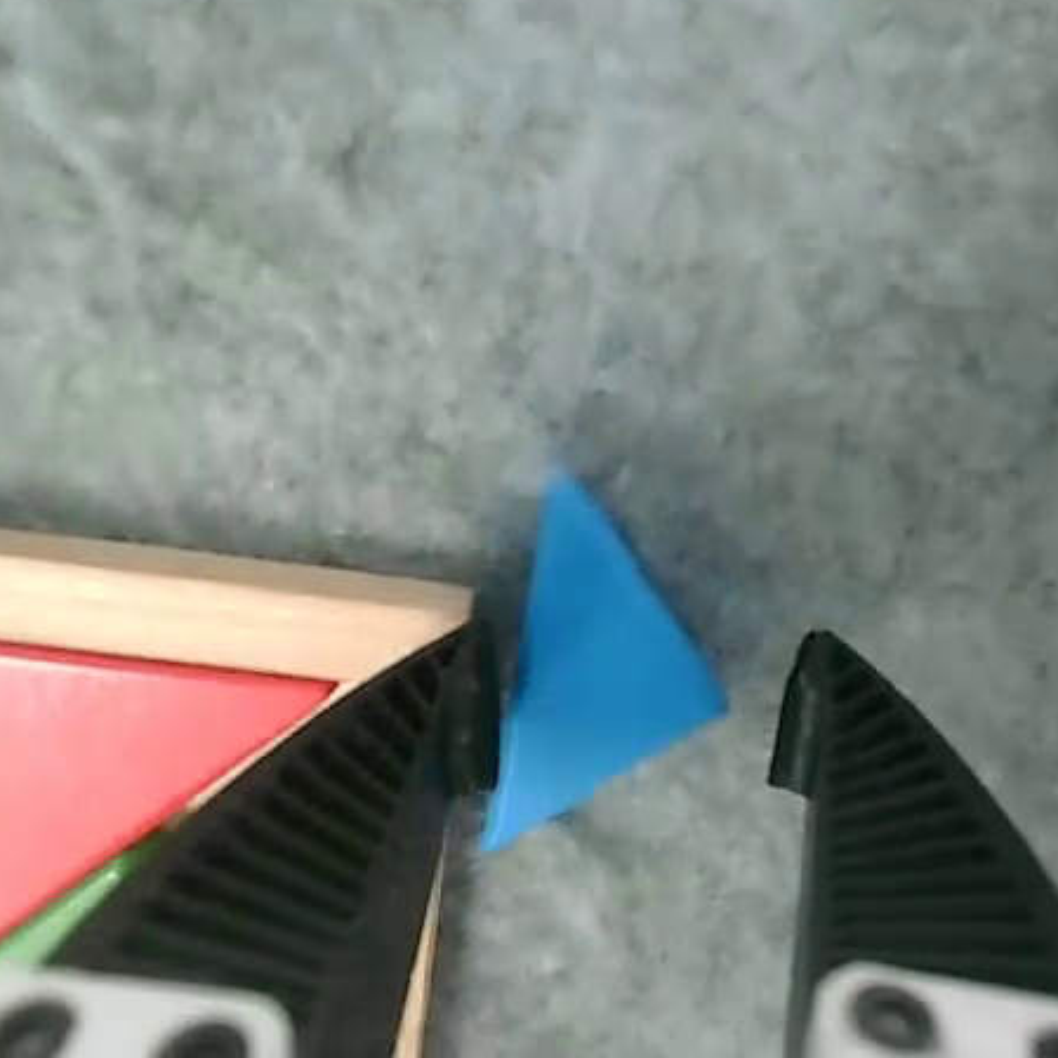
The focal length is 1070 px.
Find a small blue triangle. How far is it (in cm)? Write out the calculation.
Position in the image: (616, 682)
Opposite edges: (519, 661), (725, 699)
Size in the image = √((725 − 519)² + (699 − 661)²) = 209 px
Actual size ≈ 2.4 cm
Distance = focal length × actual size ÷ size in the image = 1070 × 2.4 ÷ 209 = 12.3 cm
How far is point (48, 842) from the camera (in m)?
0.12
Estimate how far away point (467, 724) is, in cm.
10.9
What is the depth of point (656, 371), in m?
0.12
